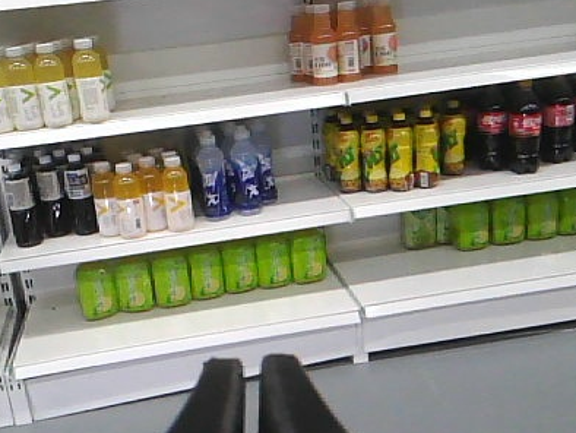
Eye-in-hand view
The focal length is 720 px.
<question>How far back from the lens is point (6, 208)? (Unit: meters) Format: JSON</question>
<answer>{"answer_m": 1.922}</answer>
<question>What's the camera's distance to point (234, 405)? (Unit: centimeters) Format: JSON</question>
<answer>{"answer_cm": 9.8}</answer>
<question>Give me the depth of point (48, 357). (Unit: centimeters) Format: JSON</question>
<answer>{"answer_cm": 176.3}</answer>
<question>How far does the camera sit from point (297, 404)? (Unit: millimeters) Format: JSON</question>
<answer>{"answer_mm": 99}</answer>
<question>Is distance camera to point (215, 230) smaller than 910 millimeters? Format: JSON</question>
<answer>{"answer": false}</answer>
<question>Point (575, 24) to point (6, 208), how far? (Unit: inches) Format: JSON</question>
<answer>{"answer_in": 66.8}</answer>
